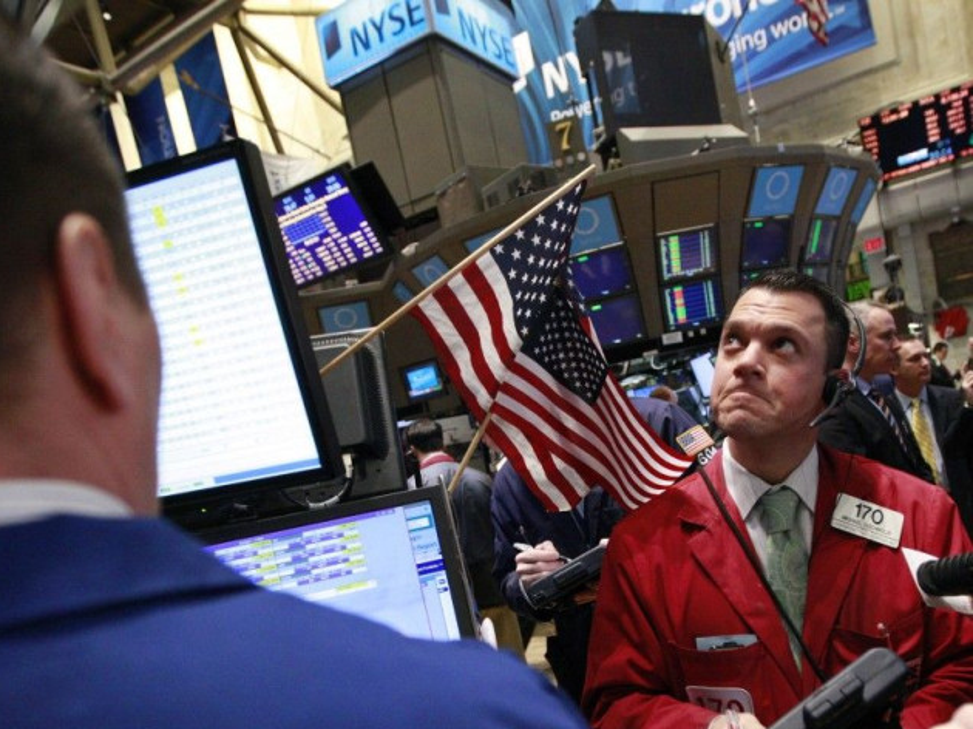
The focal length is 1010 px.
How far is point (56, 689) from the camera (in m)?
0.554
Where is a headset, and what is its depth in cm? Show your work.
Position in the image: (839, 376)
Edge pixels: (813, 427), (861, 317)
Size in the image = √((861 − 813)² + (427 − 317)²) = 120 px
Real size ≈ 17.8 cm
Distance = focal length × real size / size in the image = 1010 × 17.8 / 120 = 149.8 cm
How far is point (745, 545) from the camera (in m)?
1.373
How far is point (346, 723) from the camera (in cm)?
57.4
